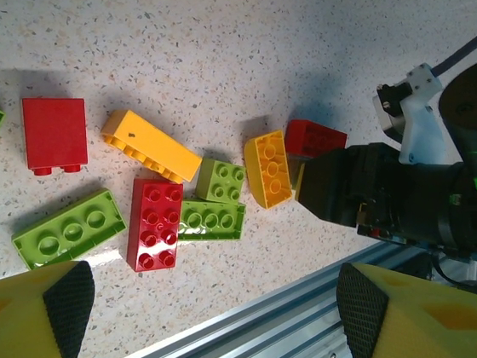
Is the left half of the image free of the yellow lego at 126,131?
No.
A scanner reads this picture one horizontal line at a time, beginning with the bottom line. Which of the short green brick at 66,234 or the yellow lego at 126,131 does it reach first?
The short green brick.
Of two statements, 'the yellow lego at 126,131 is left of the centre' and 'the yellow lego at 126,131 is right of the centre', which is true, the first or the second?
The first.
